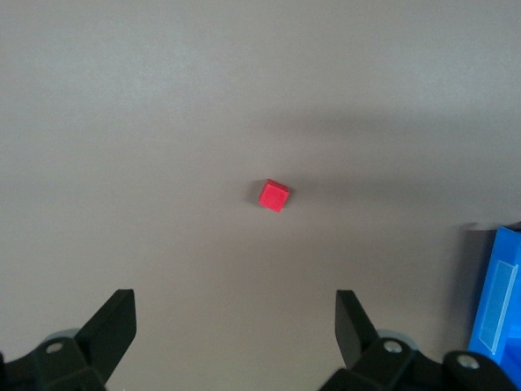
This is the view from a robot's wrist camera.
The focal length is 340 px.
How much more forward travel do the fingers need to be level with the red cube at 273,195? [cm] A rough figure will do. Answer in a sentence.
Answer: The forward offset of the red cube at 273,195 from the gripper's fingertips along the gripper's pointing direction is 36 centimetres.
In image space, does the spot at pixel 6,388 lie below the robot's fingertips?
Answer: Yes.
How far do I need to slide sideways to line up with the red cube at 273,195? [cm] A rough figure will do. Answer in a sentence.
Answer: The lateral move that lines the hand up with the red cube at 273,195 is 3 centimetres right.
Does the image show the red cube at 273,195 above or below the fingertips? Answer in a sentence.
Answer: In the image, the red cube at 273,195 is above the fingertips.
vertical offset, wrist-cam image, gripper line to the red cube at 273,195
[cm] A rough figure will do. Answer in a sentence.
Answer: In the wrist view, the vertical jog that puts the tool tip in line with the red cube at 273,195 is 1 centimetre up.
